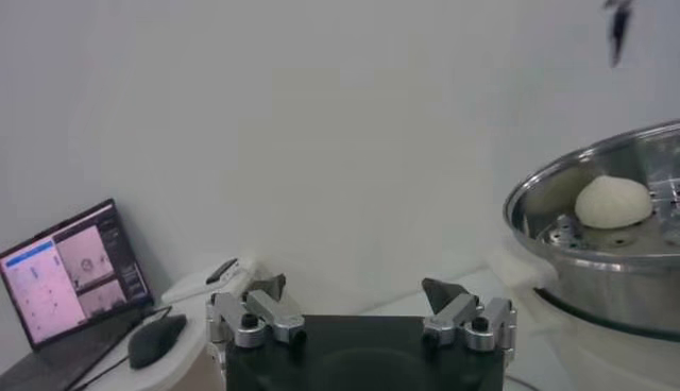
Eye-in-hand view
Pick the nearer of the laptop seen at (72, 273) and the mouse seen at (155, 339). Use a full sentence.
Between the laptop seen at (72, 273) and the mouse seen at (155, 339), the one more in the foreground is the mouse.

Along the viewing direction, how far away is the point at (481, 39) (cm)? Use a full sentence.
The camera is separated from the point at (481, 39) by 60.1 cm.

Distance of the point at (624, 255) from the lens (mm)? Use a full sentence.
Measured from the camera, the point at (624, 255) is 255 mm away.

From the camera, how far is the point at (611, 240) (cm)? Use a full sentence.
Along the camera's viewing axis, the point at (611, 240) is 39.2 cm out.

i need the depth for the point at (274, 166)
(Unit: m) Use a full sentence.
From the viewpoint of this photo, the point at (274, 166) is 0.712 m away.

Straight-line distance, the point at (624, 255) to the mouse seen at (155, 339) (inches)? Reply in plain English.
Straight-line distance, the point at (624, 255) to the mouse seen at (155, 339): 22.5 in.

